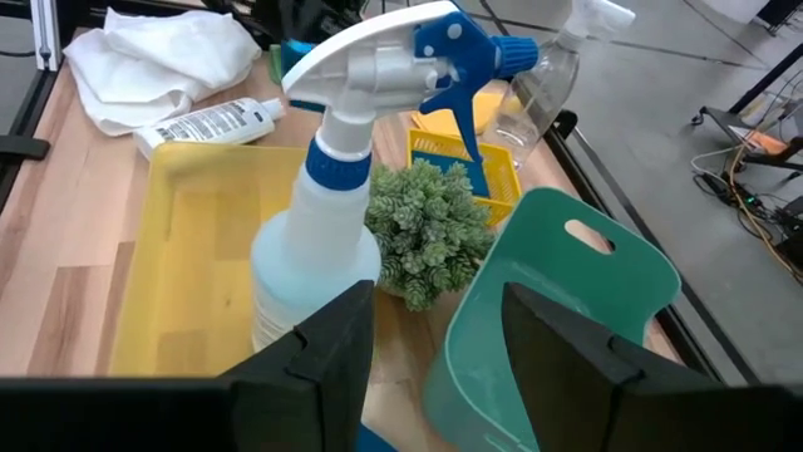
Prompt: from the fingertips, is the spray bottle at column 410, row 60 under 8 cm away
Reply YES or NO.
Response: NO

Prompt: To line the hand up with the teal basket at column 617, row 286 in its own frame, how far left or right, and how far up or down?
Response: right by 23.5 cm and down by 17.1 cm

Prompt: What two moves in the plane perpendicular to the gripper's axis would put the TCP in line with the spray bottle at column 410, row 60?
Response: left by 0.8 cm and up by 6.1 cm

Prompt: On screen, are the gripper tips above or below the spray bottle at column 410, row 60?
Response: below

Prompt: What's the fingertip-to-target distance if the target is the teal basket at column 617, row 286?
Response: 43.2 cm

